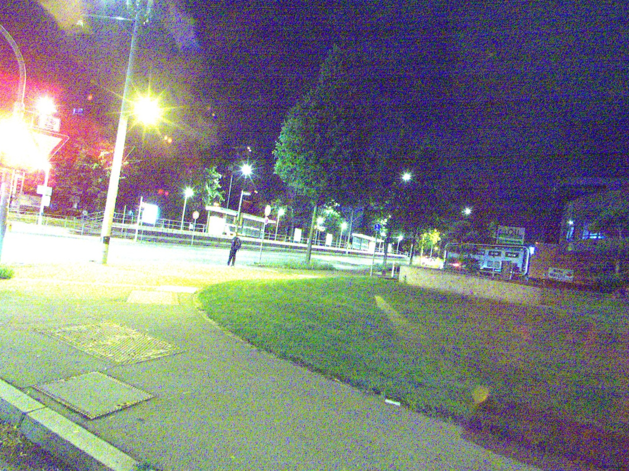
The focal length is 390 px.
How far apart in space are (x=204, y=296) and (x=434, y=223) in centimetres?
3956

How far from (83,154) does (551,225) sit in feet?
209

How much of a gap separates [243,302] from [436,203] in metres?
37.4

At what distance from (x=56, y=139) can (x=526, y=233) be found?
6281 cm

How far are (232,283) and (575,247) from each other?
2112 inches

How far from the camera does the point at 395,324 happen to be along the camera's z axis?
592 cm

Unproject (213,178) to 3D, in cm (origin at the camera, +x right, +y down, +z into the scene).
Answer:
(-1470, -794, 5580)

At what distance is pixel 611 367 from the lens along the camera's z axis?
483 cm

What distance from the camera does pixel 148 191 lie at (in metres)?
69.9

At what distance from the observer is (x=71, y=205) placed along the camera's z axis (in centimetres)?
6163

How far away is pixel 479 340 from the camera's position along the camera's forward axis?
17.7 ft

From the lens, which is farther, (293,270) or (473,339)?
(293,270)

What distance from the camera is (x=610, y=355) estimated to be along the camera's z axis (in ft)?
17.0

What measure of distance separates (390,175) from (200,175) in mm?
33636

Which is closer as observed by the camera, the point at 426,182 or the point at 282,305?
the point at 282,305

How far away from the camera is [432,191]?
37.6 metres

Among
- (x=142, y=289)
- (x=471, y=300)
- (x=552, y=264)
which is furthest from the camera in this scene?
(x=552, y=264)

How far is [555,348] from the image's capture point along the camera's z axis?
5.26m

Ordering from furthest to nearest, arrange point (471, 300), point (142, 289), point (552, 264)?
point (552, 264) → point (142, 289) → point (471, 300)

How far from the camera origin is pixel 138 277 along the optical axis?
10.6 m

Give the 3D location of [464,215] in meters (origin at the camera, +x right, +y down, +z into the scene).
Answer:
(27.32, -3.56, 72.22)

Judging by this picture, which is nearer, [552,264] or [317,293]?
[317,293]

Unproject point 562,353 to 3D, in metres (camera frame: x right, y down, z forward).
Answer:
(3.23, 1.49, 5.14)
